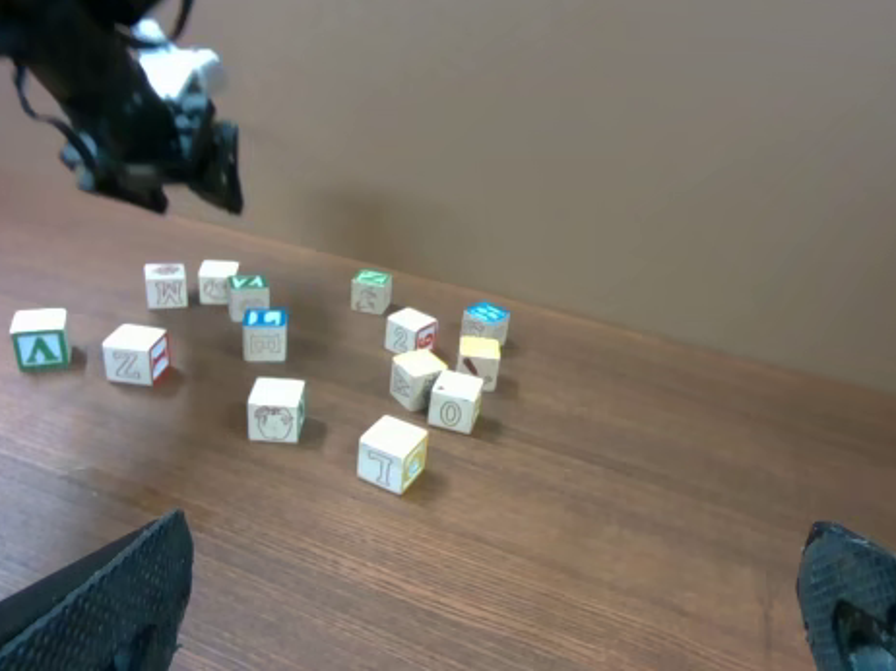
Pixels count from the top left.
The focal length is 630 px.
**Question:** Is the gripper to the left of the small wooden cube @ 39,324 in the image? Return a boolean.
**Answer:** false

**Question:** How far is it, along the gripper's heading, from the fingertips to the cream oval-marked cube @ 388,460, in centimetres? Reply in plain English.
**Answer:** For the fingertips to be even with the cream oval-marked cube @ 388,460, the arm must advance 22.0 centimetres.

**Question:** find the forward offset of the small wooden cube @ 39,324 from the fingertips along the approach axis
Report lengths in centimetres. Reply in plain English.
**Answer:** The approach-axis offset between the TCP and the small wooden cube @ 39,324 is 30.6 centimetres.

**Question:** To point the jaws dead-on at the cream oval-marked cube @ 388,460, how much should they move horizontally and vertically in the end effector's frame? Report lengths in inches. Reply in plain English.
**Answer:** The alignment correction needed for the cream oval-marked cube @ 388,460 in the gripper frame is 2.5 inches to the left and 5.9 inches down.

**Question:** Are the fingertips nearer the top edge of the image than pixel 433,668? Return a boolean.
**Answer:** True.

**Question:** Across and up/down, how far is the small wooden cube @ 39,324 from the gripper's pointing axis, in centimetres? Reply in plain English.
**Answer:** Aligning the claw with the small wooden cube @ 39,324 in the gripper frame takes 30.9 centimetres to the left and 10.6 centimetres down.

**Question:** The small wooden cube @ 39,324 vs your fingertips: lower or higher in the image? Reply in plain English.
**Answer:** In the image, the small wooden cube @ 39,324 appears higher than the fingertips.

